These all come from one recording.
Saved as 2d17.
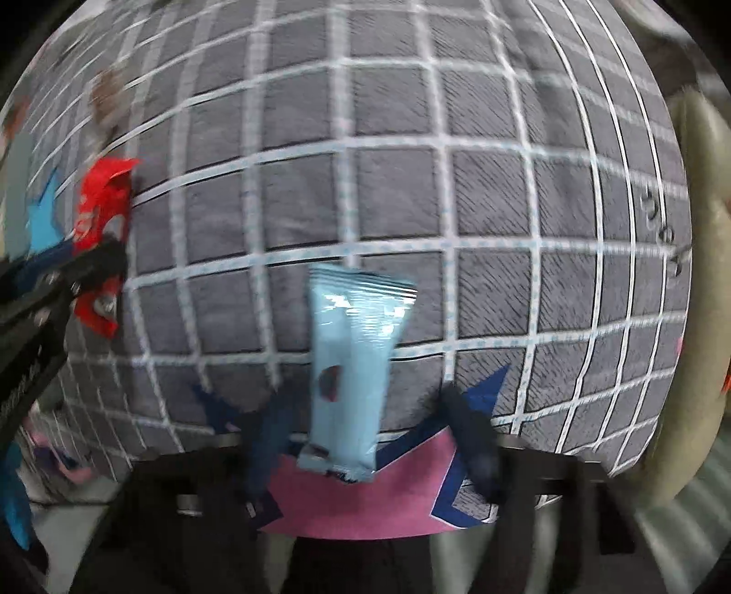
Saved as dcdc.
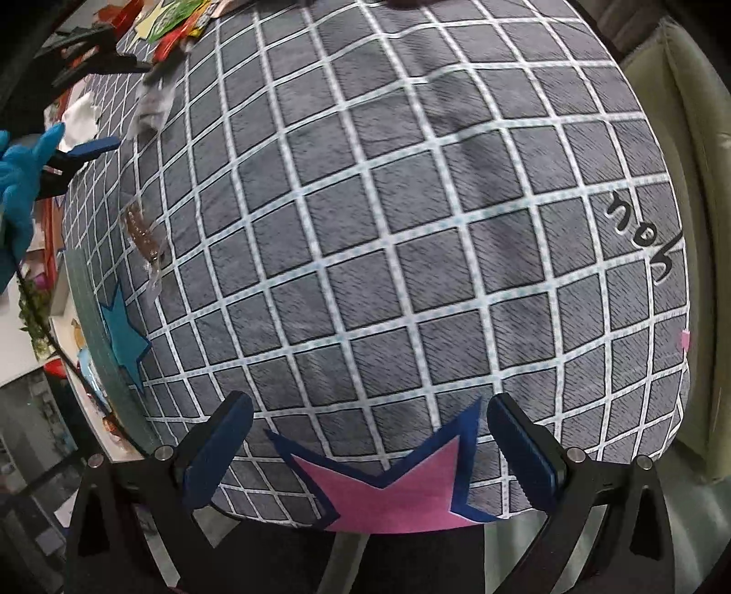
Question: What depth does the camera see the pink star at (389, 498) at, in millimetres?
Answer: 184 mm

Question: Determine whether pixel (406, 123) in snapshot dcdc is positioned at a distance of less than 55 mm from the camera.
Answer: No

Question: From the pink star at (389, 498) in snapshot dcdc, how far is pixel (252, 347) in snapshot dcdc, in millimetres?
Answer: 153 mm

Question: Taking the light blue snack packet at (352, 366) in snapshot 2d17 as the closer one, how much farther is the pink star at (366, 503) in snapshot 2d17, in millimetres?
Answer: 30 mm

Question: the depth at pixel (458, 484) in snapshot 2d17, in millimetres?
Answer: 151 mm

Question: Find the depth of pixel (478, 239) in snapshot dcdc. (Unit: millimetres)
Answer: 132 mm

